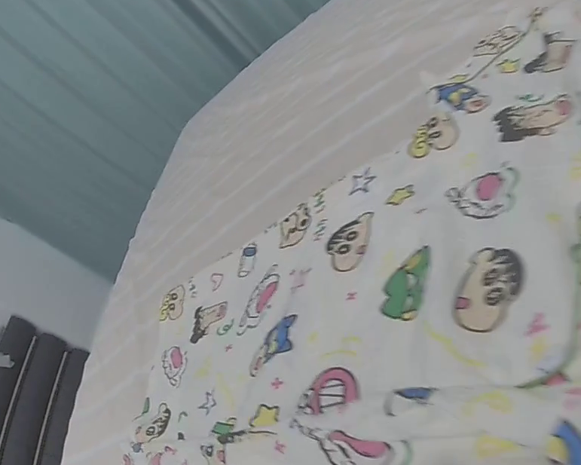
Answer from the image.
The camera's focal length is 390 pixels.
Kindly provide the distance between the spot at pixel (371,125) and the spot at pixel (271,68). In centimeters, please.
Answer:
~68.1 cm.
what's the gap in depth from the spot at pixel (291,413) to the spot at pixel (209,62)
In centimeters, please.
Answer:
~140.2 cm.
What is the depth value of the spot at pixel (473,83)? In centimeters, please.
Answer:
~30.9 cm.
Which is nearest the camera out of the spot at pixel (274,146) and the spot at pixel (371,125)?
Answer:
The spot at pixel (371,125).
distance from the spot at pixel (274,146) to the spot at pixel (421,429)? In centimeters, please.
Answer:
~47.6 cm.
What depth would a depth sensor at the camera report for the spot at pixel (421,429)? In centimeters, please.
Answer:
~15.4 cm.
Tell me if the spot at pixel (271,68) is nearer to the camera than 50 cm. Answer yes or no.
Answer:
No.
Find the distance between the spot at pixel (473,83) and the spot at pixel (209,62). In centimeters, please.
Answer:
~152.8 cm.
